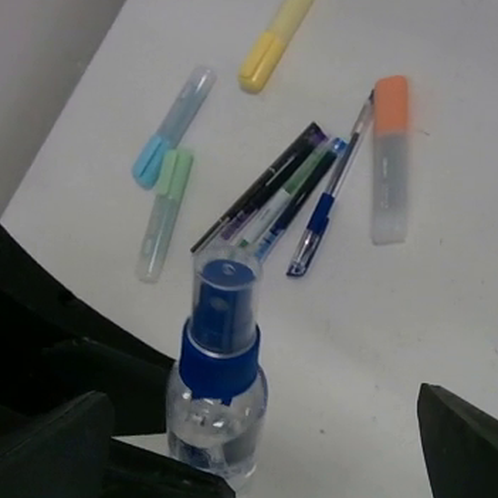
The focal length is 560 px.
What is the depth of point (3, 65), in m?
0.592
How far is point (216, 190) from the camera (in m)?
0.467
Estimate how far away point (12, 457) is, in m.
0.097
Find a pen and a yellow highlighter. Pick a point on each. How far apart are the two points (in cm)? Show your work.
Pen: pixel (317, 226), depth ~ 40.2 cm
Yellow highlighter: pixel (257, 68), depth ~ 45.5 cm
Gap across the image ~ 14.6 cm
Depth gap = 45.5 - 40.2 = 5.3 cm
Straight-line distance = sqrt(gap across the image**2 + depth gap**2) = sqrt(14.6**2 + 5.3**2) = 15.5 cm
